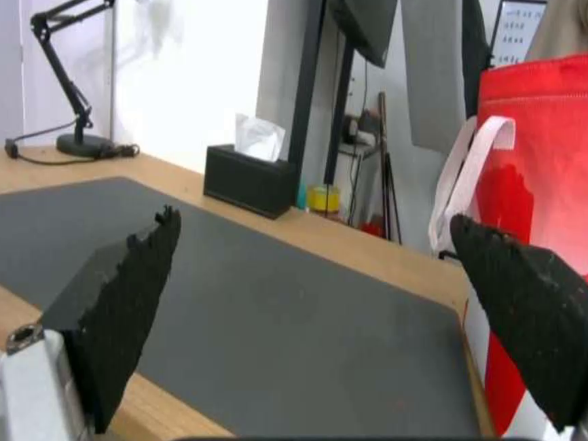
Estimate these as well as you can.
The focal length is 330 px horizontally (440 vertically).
For this image, is the camera closer to point (216, 189) or not, when compared with point (278, 78)?
(A) No (B) Yes
Answer:
(B)
Find the depth of the black tissue box @ (251, 179).
(A) 14 centimetres (B) 79 centimetres (C) 45 centimetres (D) 26 centimetres
Answer:
(B)
What's the straight distance from point (170, 331) over to the black tissue box @ (251, 179)?
(A) 44 centimetres (B) 89 centimetres
Answer:
(A)
Estimate how far from the lens point (90, 374) is.
(A) 8 centimetres (B) 4 centimetres
Answer:
(A)
Between point (13, 291) and point (298, 22), which is nearer the lens?
(A) point (13, 291) (B) point (298, 22)
Answer:
(A)
Depth comparison between point (170, 331) and point (163, 107): which is farther?
(A) point (163, 107) (B) point (170, 331)
Answer:
(A)
